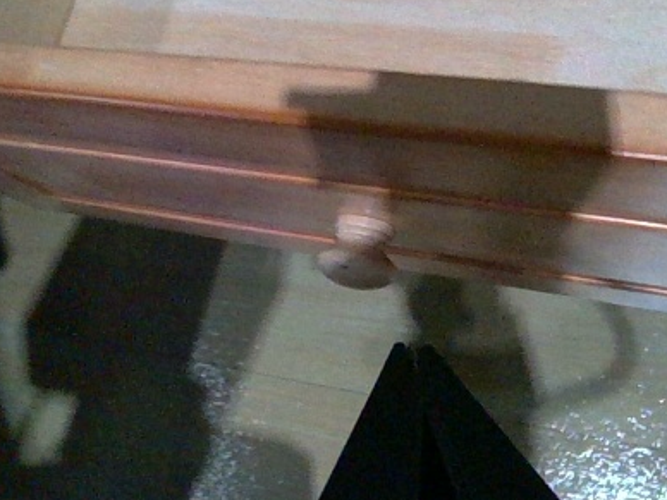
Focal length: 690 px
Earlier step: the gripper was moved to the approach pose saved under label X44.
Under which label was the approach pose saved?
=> X44
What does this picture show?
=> A dark gripper points toward a wooden knob on the front of a piece of wooden furniture, with shadows falling across it and the surface below.
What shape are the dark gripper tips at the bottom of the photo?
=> Pointed, like narrow triangles
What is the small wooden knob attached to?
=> The knob is attached to the front of a wooden piece of furniture.
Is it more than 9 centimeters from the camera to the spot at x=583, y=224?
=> Yep
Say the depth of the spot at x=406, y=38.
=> The range from the camera to the spot at x=406, y=38 is 26.6 centimeters.
